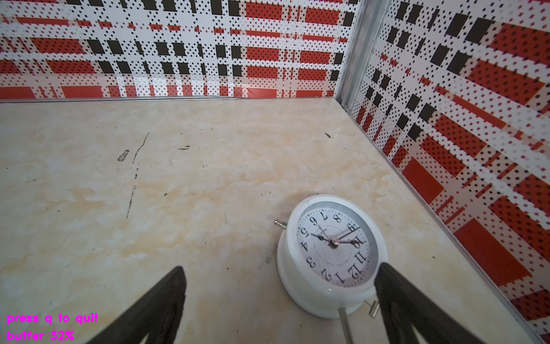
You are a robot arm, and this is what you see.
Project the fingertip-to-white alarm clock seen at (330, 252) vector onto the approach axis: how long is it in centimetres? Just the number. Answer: 4.6
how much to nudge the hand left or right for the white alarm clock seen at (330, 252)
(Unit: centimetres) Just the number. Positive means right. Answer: +4.3
